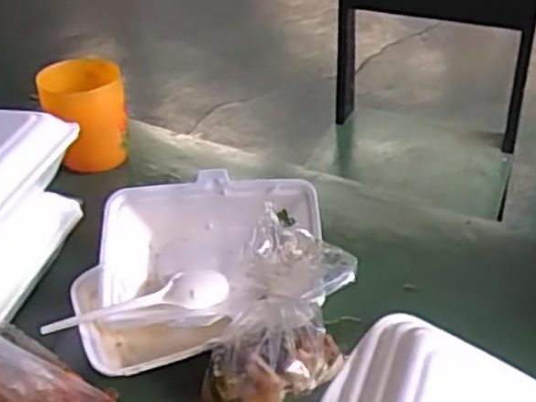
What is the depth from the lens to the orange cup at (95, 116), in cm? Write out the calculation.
Edge pixels: (81, 57), (81, 172)
Real size across the line of sight ≈ 12.2 cm
Size in pixels = 172 - 57 = 115 px
Focal length ≈ 720 px
Depth = focal length * real size / size in pixels = 720 * 12.2 / 115 = 76.4 cm
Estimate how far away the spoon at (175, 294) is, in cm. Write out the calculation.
Edge pixels: (40, 327), (224, 316)
Real size across the line of sight ≈ 14.6 cm
Size in pixels = sqrt((224 - 40)^2 + (327 - 316)^2) = 184 px
Depth = focal length * real size / size in pixels = 720 * 14.6 / 184 = 57.1 cm
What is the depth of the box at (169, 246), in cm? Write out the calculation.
Edge pixels: (101, 237), (322, 237)
Real size across the line of sight ≈ 17.6 cm
Size in pixels = 322 - 101 = 221 px
Depth = focal length * real size / size in pixels = 720 * 17.6 / 221 = 57.3 cm
